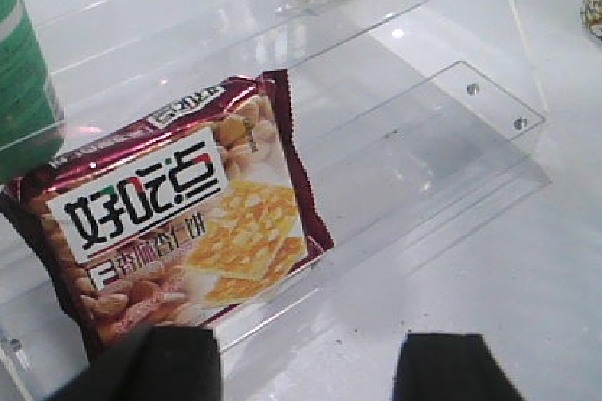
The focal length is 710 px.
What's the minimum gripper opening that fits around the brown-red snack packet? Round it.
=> 14 cm
